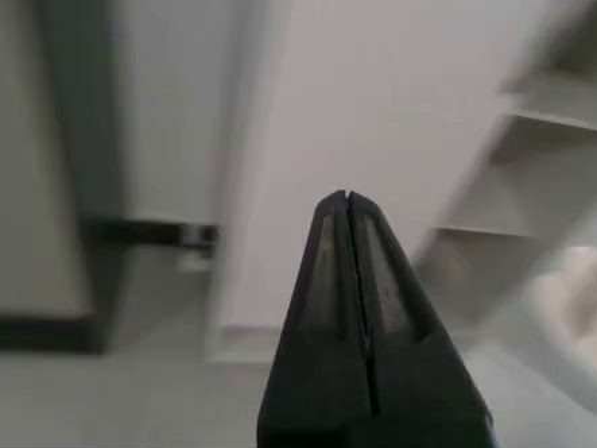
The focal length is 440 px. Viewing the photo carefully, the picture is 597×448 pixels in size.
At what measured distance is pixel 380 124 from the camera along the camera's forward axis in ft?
1.745

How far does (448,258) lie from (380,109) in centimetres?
55.8

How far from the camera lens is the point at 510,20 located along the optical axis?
42.5 centimetres

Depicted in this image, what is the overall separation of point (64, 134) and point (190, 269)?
1.541ft

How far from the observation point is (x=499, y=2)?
0.411m

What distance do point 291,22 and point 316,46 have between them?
0.036 m

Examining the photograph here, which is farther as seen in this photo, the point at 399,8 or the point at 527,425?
the point at 527,425

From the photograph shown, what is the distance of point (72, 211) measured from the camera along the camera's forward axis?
1.931 feet

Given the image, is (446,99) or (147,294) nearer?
(446,99)

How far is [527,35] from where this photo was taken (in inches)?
17.23

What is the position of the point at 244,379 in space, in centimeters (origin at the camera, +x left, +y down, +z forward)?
(10.5, 30.4, 86.0)

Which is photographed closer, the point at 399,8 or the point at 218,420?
the point at 399,8

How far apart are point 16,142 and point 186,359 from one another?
0.509m

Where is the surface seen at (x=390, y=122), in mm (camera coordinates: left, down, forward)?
(-111, -123, 529)

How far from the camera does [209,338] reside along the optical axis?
88.3 cm

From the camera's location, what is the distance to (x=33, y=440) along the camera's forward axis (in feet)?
2.356

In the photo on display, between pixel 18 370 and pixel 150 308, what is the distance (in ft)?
0.786

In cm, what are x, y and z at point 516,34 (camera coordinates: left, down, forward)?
(-22.1, -19.2, 43.6)

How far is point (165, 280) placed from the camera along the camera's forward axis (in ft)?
3.052

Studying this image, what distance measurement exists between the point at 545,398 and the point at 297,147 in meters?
0.803

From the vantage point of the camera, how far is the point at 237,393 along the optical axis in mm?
842
